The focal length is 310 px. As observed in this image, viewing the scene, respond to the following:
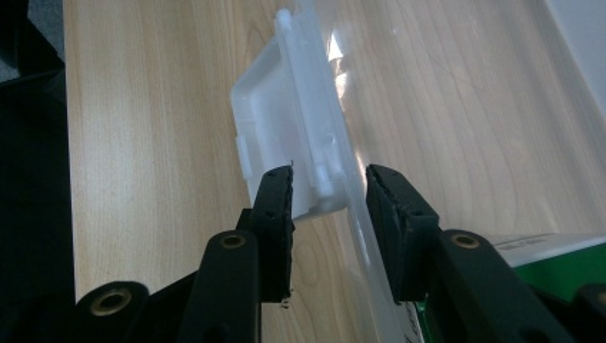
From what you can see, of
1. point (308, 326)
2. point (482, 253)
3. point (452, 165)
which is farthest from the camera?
point (452, 165)

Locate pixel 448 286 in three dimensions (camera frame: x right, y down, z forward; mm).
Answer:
(28, 22, 60)

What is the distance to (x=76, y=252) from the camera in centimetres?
17.5

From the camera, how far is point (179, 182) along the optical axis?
0.18 metres

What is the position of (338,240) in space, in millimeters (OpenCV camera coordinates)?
(20, 40, 178)

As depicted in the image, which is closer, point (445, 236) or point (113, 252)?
point (445, 236)

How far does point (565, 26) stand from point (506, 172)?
4.57 inches

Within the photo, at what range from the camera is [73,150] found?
189mm

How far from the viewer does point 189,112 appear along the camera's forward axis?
19.6 centimetres

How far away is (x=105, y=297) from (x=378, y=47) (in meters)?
0.20

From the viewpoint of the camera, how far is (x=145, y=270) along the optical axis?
0.569 feet

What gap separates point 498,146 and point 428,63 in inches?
2.71

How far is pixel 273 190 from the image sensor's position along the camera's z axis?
84 millimetres

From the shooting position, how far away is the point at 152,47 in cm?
20.7

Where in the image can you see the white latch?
(286, 135)

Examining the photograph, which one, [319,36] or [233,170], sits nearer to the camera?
[319,36]

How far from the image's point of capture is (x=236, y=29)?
0.691 feet

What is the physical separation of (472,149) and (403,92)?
55 millimetres
